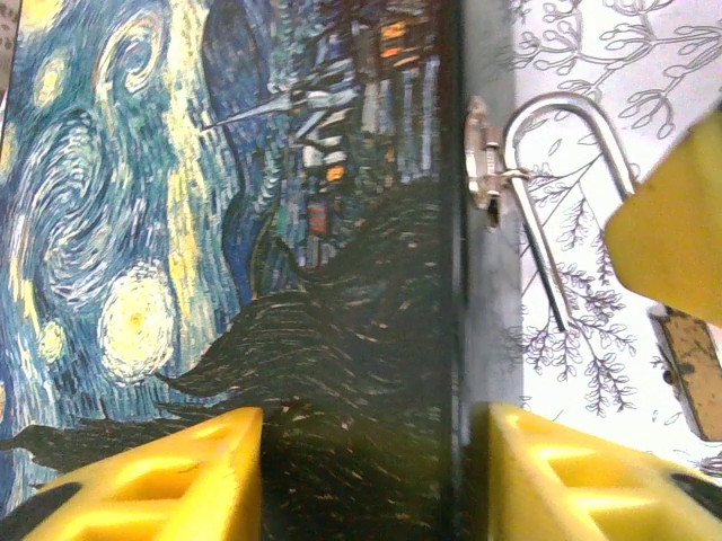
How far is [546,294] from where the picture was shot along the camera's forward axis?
149 mm

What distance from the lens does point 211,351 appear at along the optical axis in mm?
101

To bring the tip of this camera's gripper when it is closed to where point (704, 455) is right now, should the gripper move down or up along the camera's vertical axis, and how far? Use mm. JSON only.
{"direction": "down", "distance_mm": 18}

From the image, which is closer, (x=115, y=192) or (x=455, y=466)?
(x=455, y=466)

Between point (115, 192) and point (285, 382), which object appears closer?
point (285, 382)

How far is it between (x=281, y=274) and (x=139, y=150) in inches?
2.40

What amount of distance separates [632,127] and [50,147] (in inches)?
7.43

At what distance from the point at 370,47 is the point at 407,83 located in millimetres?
13

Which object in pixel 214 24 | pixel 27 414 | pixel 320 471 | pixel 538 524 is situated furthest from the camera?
pixel 27 414

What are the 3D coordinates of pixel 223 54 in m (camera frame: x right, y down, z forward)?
(-0.035, -0.053, 0.107)

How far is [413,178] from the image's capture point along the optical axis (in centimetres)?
8.2

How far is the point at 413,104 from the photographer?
0.274 feet

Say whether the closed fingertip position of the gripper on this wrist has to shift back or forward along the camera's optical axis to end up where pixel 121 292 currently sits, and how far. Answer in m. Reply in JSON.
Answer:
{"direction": "forward", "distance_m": 0.025}

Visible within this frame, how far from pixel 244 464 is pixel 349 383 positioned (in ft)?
0.077

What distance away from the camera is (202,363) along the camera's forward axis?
10.2 cm

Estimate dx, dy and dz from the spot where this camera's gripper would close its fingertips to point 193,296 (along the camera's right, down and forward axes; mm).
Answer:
(-43, -28, 12)

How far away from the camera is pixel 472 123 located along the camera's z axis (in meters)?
0.080

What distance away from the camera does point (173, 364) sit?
0.107 meters

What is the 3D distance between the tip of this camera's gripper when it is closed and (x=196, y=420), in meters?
0.042

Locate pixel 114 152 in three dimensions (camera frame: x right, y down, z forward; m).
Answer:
(-0.072, -0.034, 0.124)

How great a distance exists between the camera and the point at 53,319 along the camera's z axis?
0.435 feet

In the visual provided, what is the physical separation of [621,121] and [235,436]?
15.0 centimetres

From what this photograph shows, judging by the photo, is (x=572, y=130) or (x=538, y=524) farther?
(x=572, y=130)

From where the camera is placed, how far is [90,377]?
0.122 metres

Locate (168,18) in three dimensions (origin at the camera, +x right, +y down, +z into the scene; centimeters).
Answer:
(-5.3, -6.8, 11.7)

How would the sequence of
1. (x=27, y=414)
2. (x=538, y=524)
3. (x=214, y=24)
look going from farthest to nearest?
(x=27, y=414)
(x=214, y=24)
(x=538, y=524)

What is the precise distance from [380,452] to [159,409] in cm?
6.1
